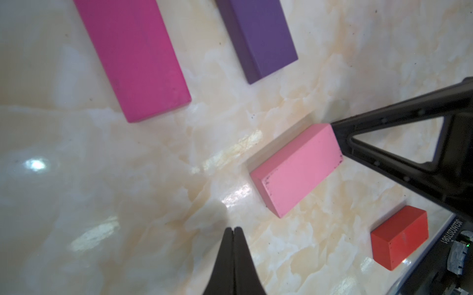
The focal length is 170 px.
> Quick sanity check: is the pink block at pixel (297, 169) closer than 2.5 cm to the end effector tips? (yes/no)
no
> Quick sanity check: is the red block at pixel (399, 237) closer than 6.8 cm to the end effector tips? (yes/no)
no
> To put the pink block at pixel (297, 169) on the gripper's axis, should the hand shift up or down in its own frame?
up
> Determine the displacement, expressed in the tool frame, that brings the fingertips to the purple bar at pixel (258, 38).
right: 1.3 cm, up: 9.5 cm, forward: 3.7 cm
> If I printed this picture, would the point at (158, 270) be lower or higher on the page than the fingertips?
lower
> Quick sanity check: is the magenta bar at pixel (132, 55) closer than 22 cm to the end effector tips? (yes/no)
yes
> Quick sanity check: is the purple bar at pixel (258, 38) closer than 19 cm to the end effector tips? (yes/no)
yes
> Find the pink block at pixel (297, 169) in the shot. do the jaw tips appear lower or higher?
lower
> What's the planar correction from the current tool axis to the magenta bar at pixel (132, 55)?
left: 4.1 cm, up: 8.8 cm
